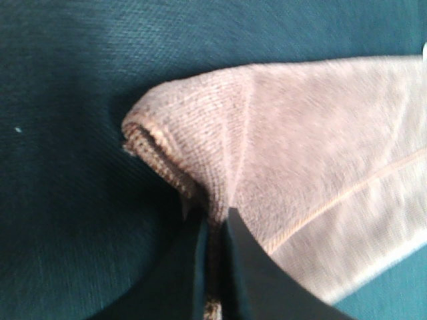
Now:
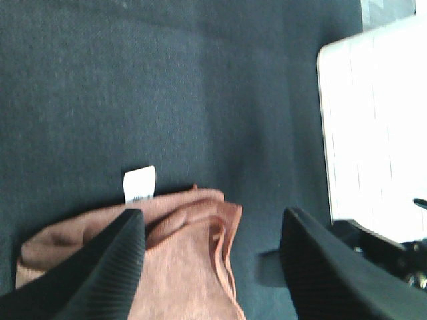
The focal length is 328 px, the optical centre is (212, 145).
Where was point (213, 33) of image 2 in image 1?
out of view
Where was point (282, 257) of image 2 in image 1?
on the gripper
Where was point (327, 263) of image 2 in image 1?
on the gripper
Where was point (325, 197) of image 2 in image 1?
out of view
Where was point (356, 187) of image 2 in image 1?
out of view
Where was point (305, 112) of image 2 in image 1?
out of view
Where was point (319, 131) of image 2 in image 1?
out of view
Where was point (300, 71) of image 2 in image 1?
out of view
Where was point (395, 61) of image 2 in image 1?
out of view
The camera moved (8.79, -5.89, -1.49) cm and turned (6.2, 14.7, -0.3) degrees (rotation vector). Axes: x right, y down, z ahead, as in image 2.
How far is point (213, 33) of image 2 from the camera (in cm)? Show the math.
Same point in image 1: out of view, so can't triangulate
Depth by eye ~ 33.3 cm
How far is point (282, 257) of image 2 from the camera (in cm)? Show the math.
Same point in image 1: it moves with the camera, so can't triangulate
Depth by eye ~ 11.9 cm
